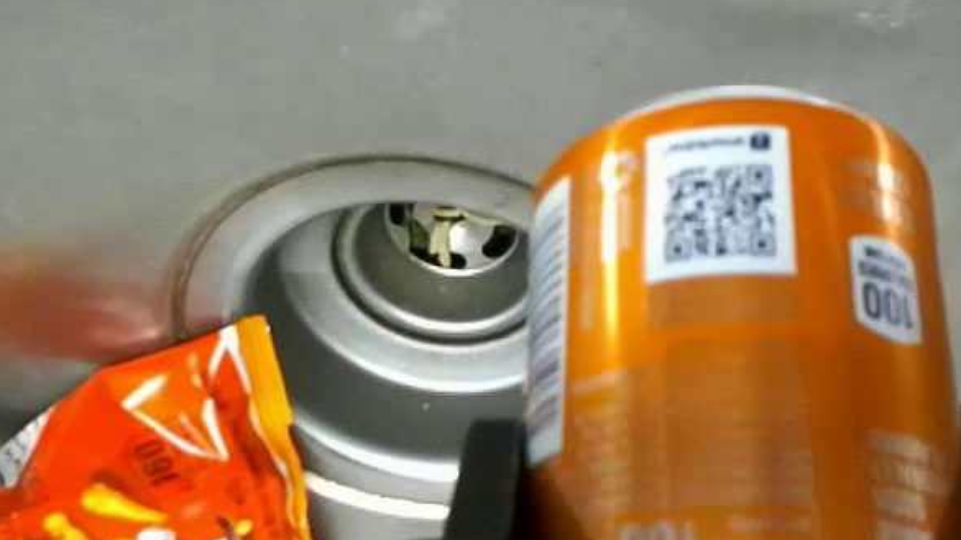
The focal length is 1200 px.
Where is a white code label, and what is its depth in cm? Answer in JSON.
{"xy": [721, 205], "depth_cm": 14.5}
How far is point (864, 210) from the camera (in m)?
0.147
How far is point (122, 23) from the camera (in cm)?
21.5
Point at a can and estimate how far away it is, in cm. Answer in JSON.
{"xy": [761, 378], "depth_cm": 13.4}
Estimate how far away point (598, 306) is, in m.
0.148
